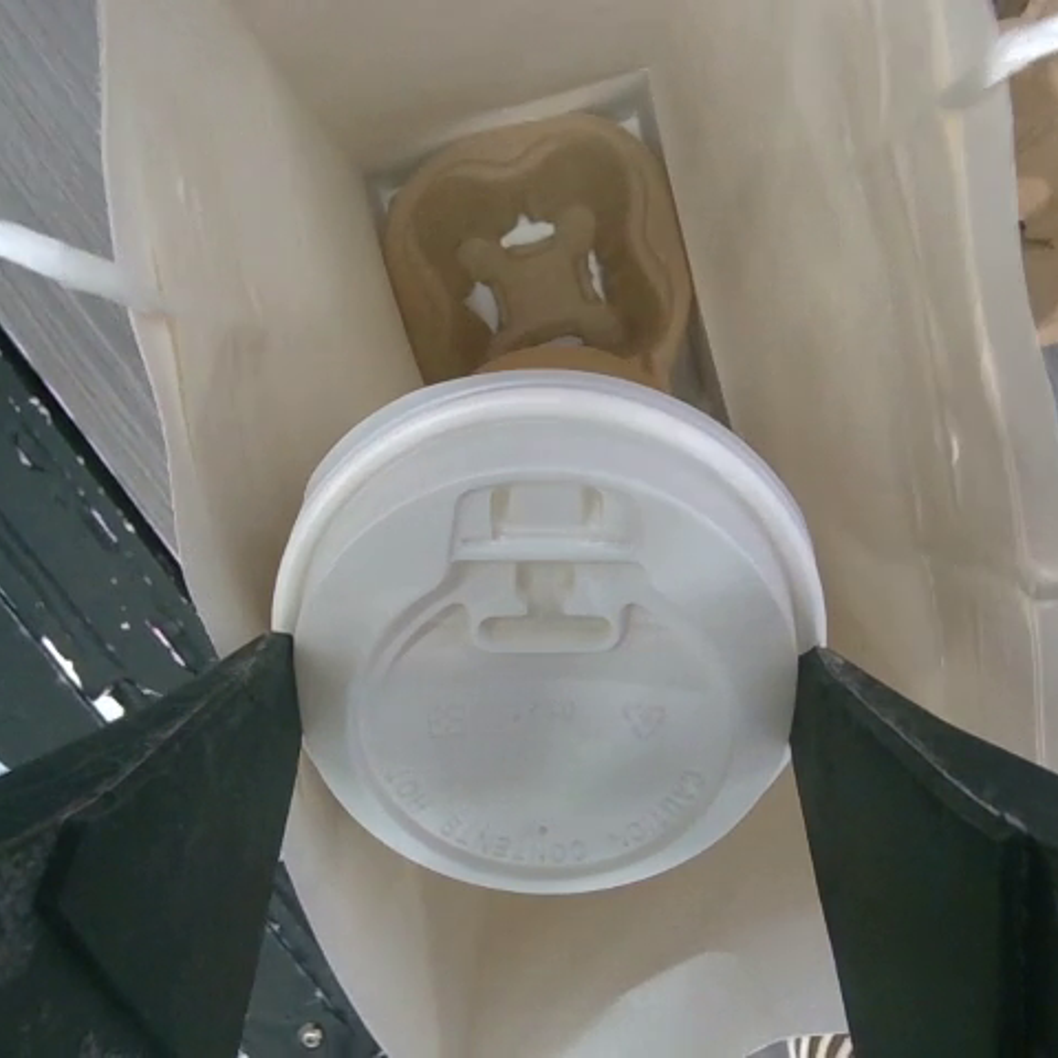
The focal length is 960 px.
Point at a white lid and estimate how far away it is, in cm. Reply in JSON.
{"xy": [547, 600], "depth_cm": 13.5}
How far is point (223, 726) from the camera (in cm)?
10.9
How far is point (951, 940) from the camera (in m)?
0.086
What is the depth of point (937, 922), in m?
0.089
